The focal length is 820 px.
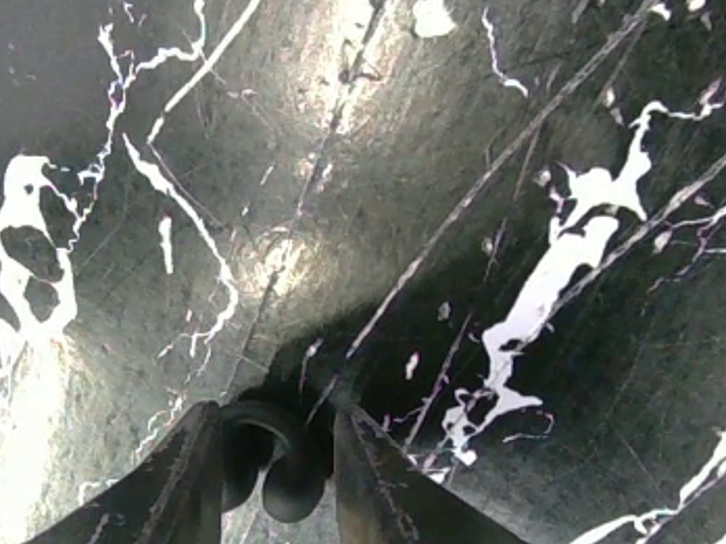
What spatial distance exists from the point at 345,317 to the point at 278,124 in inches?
1.40

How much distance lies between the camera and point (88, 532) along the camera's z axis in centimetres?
8.4

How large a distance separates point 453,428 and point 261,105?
0.065 meters

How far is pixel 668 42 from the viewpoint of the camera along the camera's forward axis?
11.5 cm

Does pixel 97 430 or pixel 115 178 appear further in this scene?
pixel 97 430

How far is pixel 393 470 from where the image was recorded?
0.107m

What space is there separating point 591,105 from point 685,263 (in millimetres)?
26

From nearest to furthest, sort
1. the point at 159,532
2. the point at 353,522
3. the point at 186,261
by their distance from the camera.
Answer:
the point at 159,532 < the point at 353,522 < the point at 186,261

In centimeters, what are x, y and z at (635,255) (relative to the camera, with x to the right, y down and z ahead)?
(4.0, -0.2, 12.4)

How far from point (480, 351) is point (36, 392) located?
4.13 inches

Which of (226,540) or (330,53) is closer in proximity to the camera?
(330,53)

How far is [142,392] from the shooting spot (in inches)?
6.63

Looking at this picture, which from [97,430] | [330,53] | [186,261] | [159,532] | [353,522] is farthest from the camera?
[97,430]

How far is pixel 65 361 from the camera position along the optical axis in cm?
17.5

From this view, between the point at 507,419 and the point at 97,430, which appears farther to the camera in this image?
the point at 97,430

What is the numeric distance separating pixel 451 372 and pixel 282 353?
0.032m

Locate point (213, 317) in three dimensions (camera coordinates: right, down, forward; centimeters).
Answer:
(-2.9, 0.9, 15.6)

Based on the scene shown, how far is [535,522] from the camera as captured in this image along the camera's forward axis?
143mm

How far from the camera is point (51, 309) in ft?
0.562

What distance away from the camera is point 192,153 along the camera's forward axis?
14.7 cm

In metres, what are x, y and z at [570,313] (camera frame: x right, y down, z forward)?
(0.032, 0.007, 0.130)

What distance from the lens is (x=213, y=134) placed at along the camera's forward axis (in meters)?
0.144

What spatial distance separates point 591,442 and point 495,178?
4.6 cm
